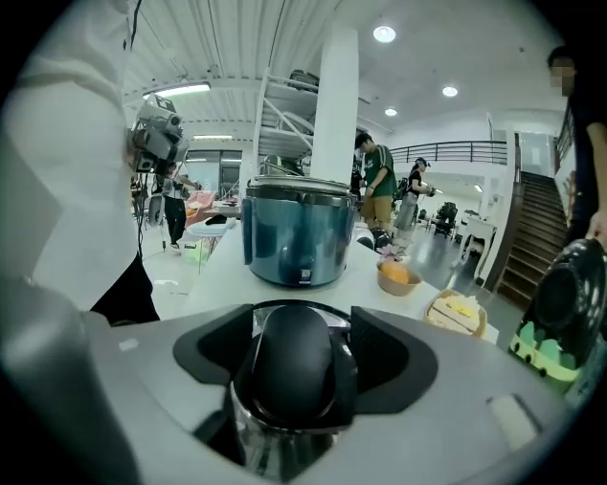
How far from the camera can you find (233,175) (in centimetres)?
519.4

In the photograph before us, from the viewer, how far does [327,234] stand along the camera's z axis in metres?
0.240

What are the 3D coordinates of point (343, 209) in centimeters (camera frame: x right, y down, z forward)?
(6.7, -5.5, 23.7)

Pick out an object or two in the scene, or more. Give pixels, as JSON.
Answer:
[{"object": "knob", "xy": [296, 365]}]

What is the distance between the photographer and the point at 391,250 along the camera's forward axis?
37.0 centimetres

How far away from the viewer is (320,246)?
0.800 ft

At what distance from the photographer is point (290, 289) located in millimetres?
300

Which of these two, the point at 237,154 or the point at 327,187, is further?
the point at 237,154

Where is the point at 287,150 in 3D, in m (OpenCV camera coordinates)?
(-0.183, -1.066, 1.503)

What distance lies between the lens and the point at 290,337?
3.37 inches

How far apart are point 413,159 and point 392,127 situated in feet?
6.327

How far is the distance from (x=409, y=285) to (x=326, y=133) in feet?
3.380

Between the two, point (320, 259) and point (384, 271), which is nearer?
point (320, 259)

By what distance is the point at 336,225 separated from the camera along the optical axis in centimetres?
24.1

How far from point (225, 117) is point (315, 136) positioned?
3.841 metres

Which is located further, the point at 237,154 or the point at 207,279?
the point at 237,154

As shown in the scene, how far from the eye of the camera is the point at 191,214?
2402mm

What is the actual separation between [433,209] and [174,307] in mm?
8120
